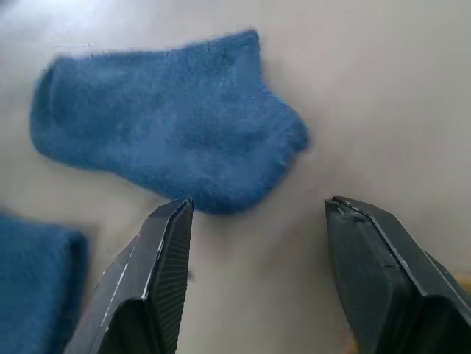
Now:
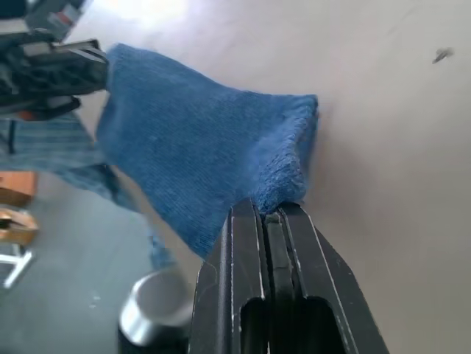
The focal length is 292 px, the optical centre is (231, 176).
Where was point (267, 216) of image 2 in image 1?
on the gripper
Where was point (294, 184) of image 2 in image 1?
moved
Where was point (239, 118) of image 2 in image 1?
moved
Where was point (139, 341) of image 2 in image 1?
out of view
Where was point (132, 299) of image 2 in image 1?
out of view
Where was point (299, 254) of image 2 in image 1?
on the gripper
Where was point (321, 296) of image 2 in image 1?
on the gripper
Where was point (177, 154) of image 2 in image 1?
moved
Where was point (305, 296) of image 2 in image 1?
on the gripper
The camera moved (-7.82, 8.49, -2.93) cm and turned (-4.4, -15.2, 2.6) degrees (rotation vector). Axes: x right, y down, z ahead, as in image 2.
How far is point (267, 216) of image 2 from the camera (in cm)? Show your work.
In image 1: it moves with the camera, so can't triangulate
Depth ≈ 8.1 cm
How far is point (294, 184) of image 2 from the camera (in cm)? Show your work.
In image 1: it moved, so can't triangulate
Depth ≈ 8.9 cm
